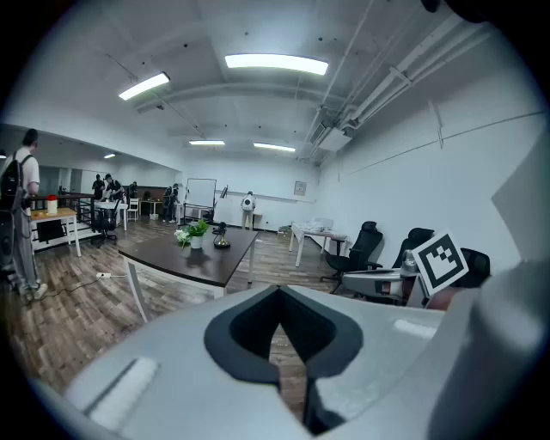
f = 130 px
How far off is the point at [339, 248] from whoever took this picture? I need it in m. Roughly is fine.
It's about 2.0m away.

How far off is the point at [161, 168] from whoever took this picture? I need it in m. Roughly is fine.
It's about 3.8m away.

How far off is the point at [377, 192] from whoever took this picture? I need it in m. Roughly is fine.
It's about 1.7m away.

How far off is the point at [198, 146] from whoever took this picture? I need it in m. Roughly is fine.
It's about 4.2m away.

